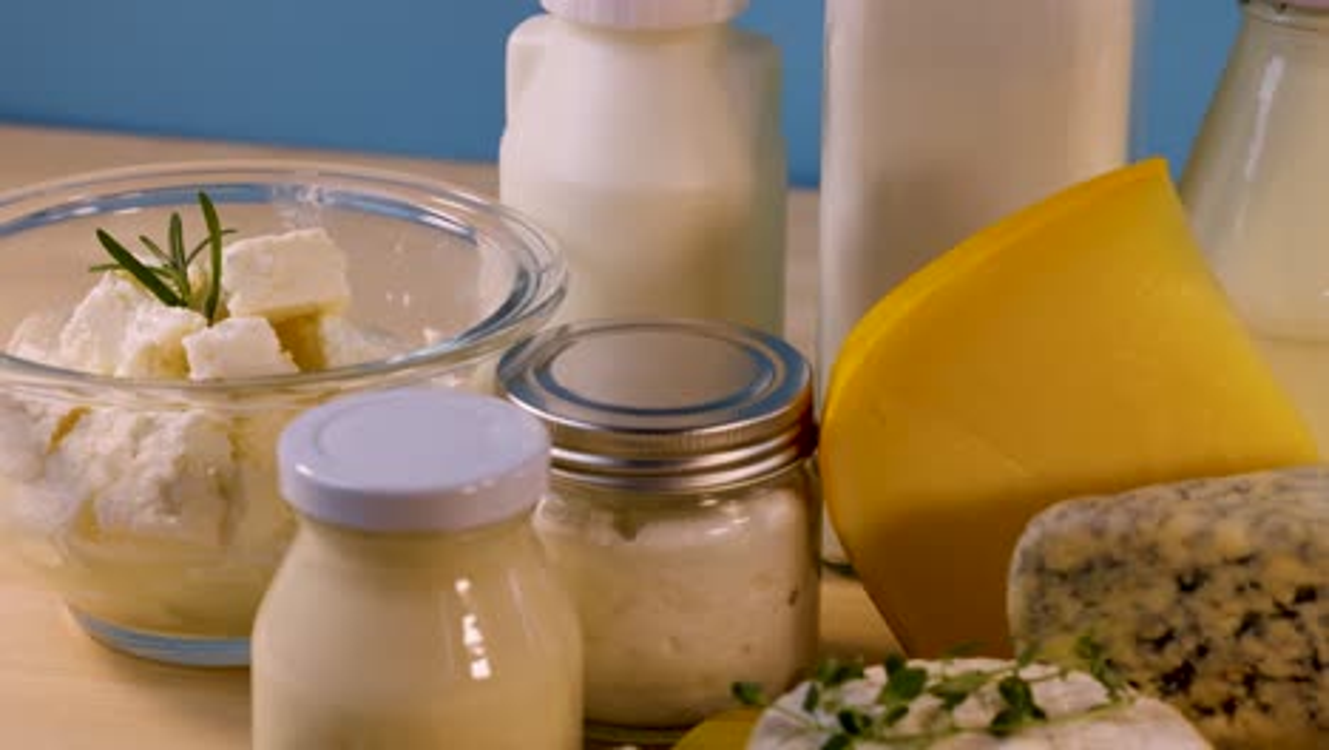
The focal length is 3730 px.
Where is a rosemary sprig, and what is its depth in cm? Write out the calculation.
Location: (174, 262)
Edge pixels: (95, 265), (220, 268)
Apparent size = sqrt((220 - 95)^2 + (268 - 265)^2) = 125 px
Actual size ≈ 3.0 cm
Depth = focal length * actual size / apparent size = 3730 * 3.0 / 125 = 89.5 cm
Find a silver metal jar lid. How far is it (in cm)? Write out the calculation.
Location: (665, 401)
Edge pixels: (501, 387), (810, 416)
Apparent size = sqrt((810 - 501)^2 + (416 - 387)^2) = 310 px
Actual size ≈ 7.0 cm
Depth = focal length * actual size / apparent size = 3730 * 7.0 / 310 = 84.2 cm
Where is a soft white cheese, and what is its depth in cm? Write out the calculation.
Location: (146, 473)
Edge pixels: (49, 458), (225, 484)
Apparent size = sqrt((225 - 49)^2 + (484 - 458)^2) = 178 px
Actual size ≈ 4.0 cm
Depth = focal length * actual size / apparent size = 3730 * 4.0 / 178 = 83.8 cm
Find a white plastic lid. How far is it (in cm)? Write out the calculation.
Location: (413, 461)
Edge pixels: (279, 461), (546, 458)
Apparent size = sqrt((546 - 279)^2 + (461 - 458)^2) = 267 px
Actual size ≈ 5.5 cm
Depth = focal length * actual size / apparent size = 3730 * 5.5 / 267 = 76.8 cm
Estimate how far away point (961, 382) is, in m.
0.84
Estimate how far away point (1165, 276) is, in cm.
83.7
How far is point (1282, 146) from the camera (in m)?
0.88
